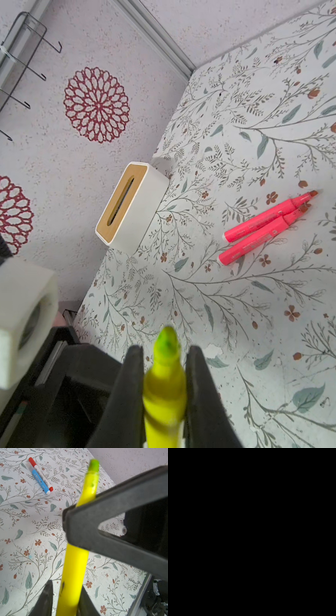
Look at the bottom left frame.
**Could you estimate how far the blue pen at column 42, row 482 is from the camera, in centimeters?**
roughly 29.2 centimeters

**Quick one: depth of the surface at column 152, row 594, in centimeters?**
roughly 35.5 centimeters

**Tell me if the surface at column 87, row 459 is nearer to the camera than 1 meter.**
yes

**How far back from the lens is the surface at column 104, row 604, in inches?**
roughly 10.3 inches

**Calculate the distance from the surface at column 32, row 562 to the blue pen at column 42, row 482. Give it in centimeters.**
roughly 24.3 centimeters

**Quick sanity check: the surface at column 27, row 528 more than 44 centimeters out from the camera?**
no

